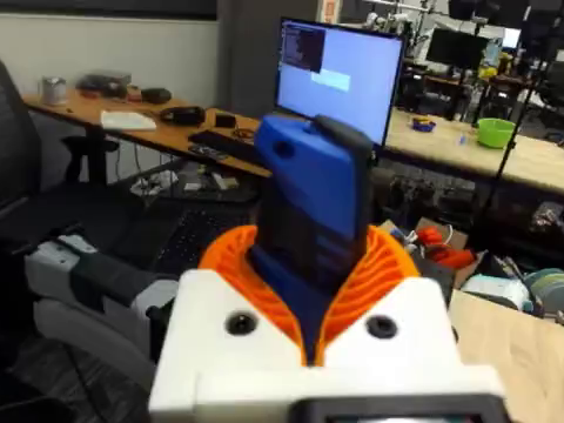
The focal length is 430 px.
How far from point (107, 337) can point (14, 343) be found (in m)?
1.465

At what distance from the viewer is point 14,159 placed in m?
1.656

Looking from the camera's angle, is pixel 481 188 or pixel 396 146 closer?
pixel 396 146

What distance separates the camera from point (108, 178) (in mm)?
2759

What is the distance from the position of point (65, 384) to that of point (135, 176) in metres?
1.683

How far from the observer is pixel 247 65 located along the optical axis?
124.43 inches

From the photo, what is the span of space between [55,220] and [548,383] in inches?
63.13

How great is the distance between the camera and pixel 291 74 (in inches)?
66.68

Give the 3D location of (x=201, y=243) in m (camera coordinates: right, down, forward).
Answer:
(-0.165, 0.066, 0.894)

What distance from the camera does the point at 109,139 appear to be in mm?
1895

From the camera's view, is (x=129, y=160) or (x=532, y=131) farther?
(x=532, y=131)

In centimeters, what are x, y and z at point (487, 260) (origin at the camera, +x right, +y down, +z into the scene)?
(52.8, 12.6, 109.0)

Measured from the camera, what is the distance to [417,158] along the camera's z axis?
2110 millimetres

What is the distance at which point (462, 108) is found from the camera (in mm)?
4391

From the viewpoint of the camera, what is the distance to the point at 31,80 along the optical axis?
2014 mm

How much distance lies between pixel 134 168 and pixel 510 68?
4365 millimetres

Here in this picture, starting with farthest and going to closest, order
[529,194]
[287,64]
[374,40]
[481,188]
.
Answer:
[481,188] > [529,194] > [287,64] > [374,40]
